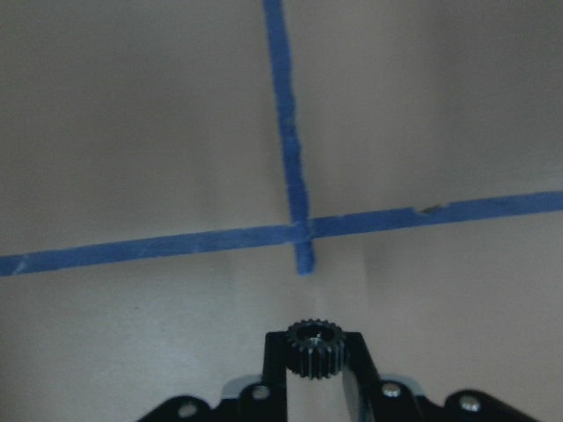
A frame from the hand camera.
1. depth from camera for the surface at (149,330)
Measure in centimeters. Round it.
19
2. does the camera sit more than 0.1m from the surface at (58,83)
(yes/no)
yes
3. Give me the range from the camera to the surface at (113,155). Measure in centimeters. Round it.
18
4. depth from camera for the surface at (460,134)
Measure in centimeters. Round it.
18
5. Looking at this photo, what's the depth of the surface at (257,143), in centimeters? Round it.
18
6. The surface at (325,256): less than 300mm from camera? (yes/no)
yes
